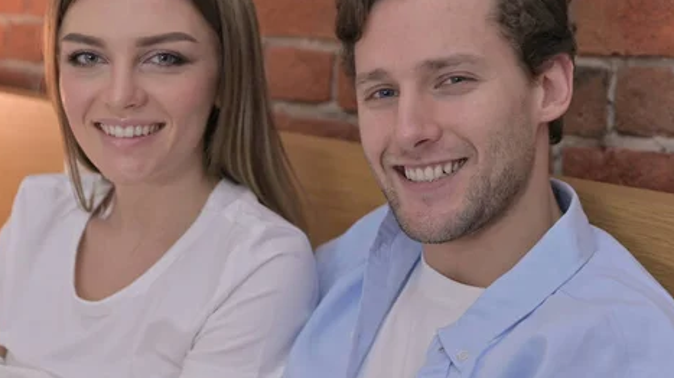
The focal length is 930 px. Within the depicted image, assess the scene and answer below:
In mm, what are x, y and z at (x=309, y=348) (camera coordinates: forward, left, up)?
(1114, 33, -191)

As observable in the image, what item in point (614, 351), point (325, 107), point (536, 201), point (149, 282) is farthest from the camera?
point (325, 107)

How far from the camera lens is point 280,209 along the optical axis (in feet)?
4.21

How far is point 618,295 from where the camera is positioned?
88 cm

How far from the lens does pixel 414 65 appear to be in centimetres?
95

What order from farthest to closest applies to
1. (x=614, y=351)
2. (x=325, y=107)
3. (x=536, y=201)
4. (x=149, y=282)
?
(x=325, y=107) > (x=149, y=282) > (x=536, y=201) > (x=614, y=351)

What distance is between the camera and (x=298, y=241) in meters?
1.17

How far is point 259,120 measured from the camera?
126cm

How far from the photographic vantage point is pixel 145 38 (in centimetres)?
114

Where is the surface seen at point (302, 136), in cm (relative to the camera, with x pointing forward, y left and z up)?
(144, 5, 8)

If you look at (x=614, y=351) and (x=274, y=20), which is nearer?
(x=614, y=351)

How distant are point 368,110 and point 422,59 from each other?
11cm

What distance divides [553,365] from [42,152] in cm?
121

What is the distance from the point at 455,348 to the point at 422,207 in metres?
0.15

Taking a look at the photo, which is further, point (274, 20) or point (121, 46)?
point (274, 20)

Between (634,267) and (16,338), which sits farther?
(16,338)

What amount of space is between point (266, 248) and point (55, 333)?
33cm

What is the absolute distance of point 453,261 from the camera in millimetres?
1039

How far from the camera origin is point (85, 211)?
1352 mm

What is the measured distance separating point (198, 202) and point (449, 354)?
0.46m

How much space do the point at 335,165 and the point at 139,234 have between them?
1.00 feet

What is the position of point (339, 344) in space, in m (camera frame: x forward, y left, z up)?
(1.10, 0.00, -0.18)

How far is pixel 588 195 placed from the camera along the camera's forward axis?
1104 mm
